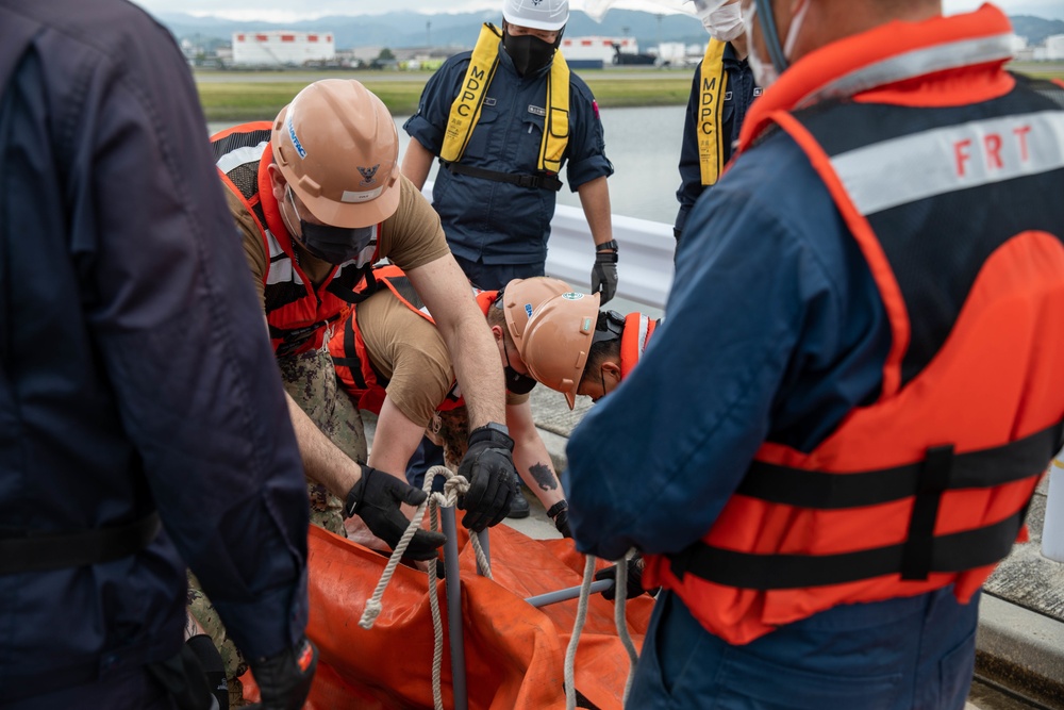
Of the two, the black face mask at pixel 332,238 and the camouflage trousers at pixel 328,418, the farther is the camouflage trousers.
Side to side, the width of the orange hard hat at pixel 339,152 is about 0.2 m.
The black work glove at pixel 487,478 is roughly 0.1 m across.
